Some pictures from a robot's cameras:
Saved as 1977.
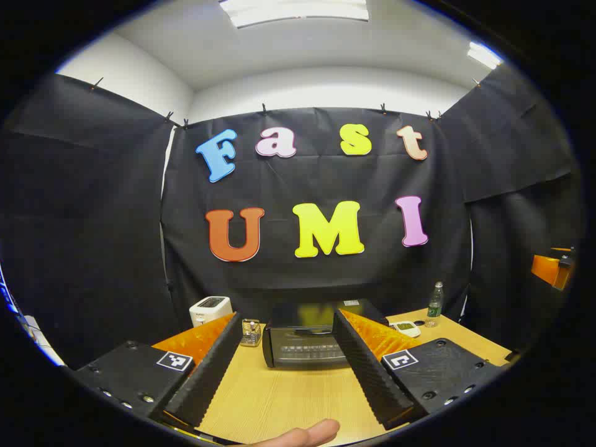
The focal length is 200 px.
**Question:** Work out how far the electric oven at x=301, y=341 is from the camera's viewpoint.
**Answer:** 42.0 centimeters

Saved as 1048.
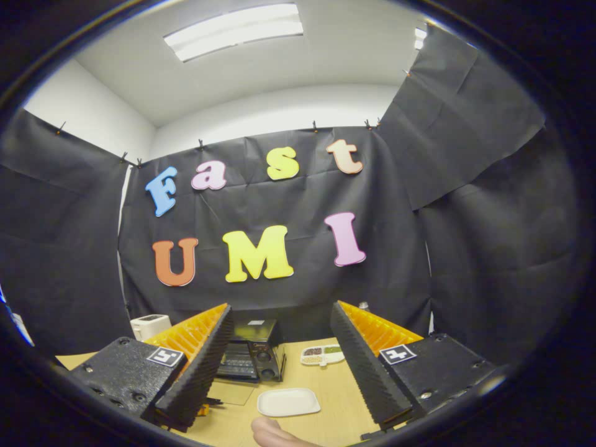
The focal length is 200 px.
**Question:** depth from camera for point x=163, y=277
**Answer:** 92.4 centimeters

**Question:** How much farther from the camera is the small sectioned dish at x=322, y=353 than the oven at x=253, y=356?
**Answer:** 15.7 centimeters

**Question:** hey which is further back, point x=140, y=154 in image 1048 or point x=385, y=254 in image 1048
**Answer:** point x=140, y=154 in image 1048

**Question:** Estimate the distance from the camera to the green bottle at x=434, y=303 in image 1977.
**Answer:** 54.2 centimeters

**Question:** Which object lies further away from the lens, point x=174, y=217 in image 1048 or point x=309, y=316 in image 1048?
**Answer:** point x=174, y=217 in image 1048

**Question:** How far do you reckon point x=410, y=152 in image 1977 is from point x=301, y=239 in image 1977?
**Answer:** 85.3 centimeters

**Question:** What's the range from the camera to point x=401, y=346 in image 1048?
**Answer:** 7.1 centimeters

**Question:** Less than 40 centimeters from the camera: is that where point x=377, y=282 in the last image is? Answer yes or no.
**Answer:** no

